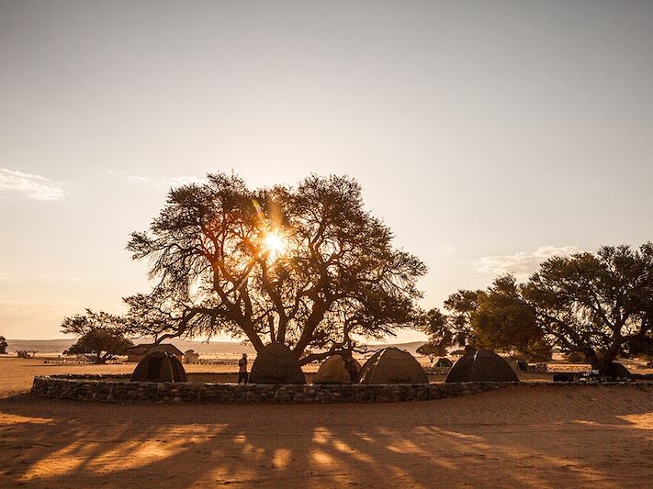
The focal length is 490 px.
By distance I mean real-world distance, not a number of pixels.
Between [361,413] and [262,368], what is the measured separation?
6439 millimetres

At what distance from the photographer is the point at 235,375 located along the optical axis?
112 feet

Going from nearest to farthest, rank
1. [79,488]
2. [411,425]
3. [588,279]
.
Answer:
[79,488] < [411,425] < [588,279]

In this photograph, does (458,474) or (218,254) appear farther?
(218,254)

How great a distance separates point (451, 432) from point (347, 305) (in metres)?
15.8

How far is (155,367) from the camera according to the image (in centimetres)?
2402

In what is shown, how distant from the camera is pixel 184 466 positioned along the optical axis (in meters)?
9.15

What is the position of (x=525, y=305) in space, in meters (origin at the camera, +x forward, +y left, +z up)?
(38.64, -15.71, -4.79)

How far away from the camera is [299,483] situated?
26.1 ft

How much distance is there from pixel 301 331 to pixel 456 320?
4529 centimetres

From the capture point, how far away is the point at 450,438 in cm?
1249

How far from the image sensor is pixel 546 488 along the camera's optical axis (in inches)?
290

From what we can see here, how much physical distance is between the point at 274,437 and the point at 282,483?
199 inches

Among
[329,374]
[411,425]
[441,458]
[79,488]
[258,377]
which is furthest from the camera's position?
[329,374]

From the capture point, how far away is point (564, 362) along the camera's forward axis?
7882cm

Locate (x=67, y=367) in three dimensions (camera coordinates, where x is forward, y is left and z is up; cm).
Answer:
(5256, 2722, -1295)

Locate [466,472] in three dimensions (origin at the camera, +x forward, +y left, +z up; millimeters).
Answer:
(8527, -2423, -3971)

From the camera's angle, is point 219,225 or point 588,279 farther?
point 588,279

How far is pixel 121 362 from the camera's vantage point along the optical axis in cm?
7272

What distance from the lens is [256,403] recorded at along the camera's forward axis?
19.8 meters

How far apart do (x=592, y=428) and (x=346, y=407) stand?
27.6ft

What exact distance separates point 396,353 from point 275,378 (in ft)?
19.0

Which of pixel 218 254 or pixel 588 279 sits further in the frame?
pixel 588 279
